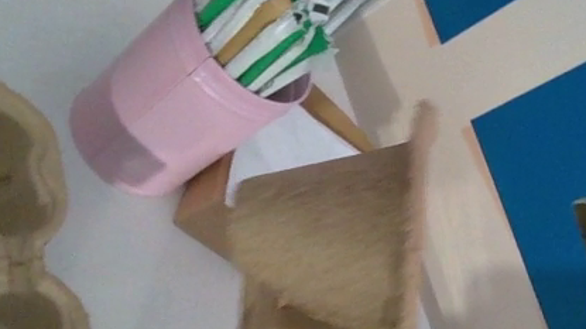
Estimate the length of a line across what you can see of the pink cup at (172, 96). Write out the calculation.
True size ≈ 9.5 cm
Edges: (125, 49), (227, 151)
Apparent size = √((227 - 125)² + (151 - 49)²) = 144 px
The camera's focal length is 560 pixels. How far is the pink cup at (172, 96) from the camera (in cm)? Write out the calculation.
Distance = focal length · true size / apparent size = 560 · 9.5 / 144 = 36.9 cm
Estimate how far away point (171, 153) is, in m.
0.400
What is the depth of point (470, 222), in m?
0.737
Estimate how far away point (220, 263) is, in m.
0.485
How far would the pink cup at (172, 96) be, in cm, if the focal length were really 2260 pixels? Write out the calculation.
Distance = focal length · true size / apparent size = 2260 · 9.5 / 144 = 149.1 cm
